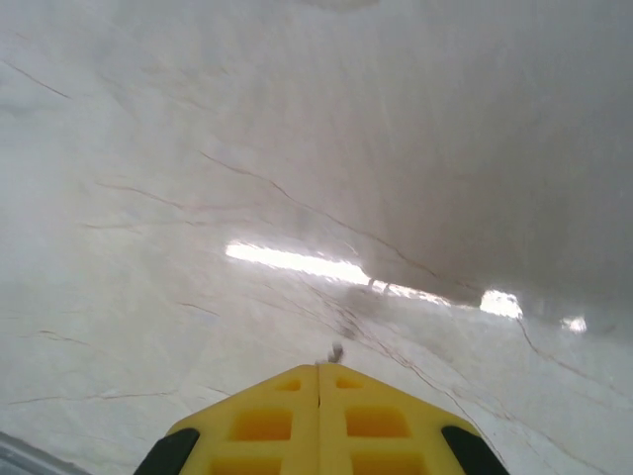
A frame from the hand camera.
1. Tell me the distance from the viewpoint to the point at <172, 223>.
Approximately 14.0 cm.
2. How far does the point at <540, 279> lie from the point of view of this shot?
Approximately 10.2 cm.
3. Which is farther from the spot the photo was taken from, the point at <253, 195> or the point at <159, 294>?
The point at <159, 294>.
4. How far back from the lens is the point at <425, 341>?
Approximately 11.9 cm.
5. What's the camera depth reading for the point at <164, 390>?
Approximately 17.3 cm.
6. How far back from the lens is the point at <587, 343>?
Approximately 10.2 cm.
